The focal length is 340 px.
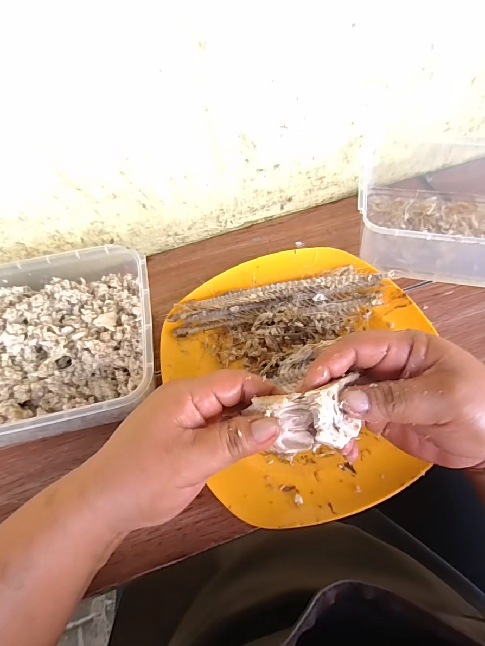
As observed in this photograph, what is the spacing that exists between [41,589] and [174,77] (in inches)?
14.04

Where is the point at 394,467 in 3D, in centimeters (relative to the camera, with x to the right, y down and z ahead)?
(11.7, 11.2, 26.4)

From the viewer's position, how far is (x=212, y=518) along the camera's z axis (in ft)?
0.883

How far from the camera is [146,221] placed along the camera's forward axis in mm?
381

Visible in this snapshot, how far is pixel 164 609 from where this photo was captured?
1.286 ft

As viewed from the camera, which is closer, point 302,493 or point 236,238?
point 302,493

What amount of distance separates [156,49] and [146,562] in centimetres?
38.6

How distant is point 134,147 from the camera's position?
310 millimetres

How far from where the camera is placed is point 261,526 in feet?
0.821

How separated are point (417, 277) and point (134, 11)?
1.128 ft

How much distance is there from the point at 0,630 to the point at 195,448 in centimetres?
13.3

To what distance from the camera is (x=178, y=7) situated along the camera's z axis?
24.4 centimetres

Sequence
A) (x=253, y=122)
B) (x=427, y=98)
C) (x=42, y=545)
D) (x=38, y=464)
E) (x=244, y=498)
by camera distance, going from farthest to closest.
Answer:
1. (x=427, y=98)
2. (x=253, y=122)
3. (x=38, y=464)
4. (x=244, y=498)
5. (x=42, y=545)

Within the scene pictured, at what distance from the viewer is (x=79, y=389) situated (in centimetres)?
28.2

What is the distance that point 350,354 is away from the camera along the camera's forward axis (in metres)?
0.217

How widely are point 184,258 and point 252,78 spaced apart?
19.3 cm

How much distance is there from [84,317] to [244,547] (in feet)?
1.134

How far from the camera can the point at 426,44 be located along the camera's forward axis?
1.055 ft

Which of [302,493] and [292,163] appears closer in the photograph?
[302,493]

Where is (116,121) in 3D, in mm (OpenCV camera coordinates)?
(-105, -169, 287)

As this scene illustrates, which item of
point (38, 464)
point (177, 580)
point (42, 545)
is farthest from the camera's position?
point (177, 580)

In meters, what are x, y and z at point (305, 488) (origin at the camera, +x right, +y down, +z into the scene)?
(0.049, 0.128, 0.266)
